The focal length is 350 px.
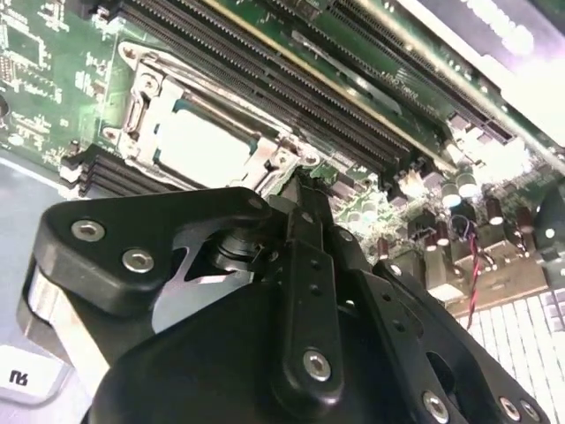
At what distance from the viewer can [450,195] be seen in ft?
0.54

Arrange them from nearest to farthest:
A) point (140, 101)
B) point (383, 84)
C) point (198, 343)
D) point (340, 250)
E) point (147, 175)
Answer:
point (198, 343) → point (340, 250) → point (383, 84) → point (140, 101) → point (147, 175)

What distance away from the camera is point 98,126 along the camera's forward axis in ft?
0.61

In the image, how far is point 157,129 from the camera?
17.2 cm

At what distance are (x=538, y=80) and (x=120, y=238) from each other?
85 millimetres

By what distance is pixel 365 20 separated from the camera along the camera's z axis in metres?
0.11

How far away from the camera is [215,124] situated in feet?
0.53

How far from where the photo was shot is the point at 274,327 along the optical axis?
7.2 centimetres

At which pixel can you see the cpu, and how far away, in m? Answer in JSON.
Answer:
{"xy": [207, 142], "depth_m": 0.170}

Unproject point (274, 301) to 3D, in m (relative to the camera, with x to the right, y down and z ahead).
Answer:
(-0.001, 0.021, 0.081)

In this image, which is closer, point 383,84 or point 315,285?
point 315,285

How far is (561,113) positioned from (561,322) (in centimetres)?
13.0

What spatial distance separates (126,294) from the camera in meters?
0.07

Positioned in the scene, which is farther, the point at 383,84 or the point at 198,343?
the point at 383,84

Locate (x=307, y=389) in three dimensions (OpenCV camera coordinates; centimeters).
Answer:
(0.4, 2.9, 5.7)

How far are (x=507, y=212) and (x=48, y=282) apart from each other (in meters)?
0.19

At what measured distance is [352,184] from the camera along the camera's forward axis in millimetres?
180

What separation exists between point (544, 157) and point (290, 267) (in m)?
0.06
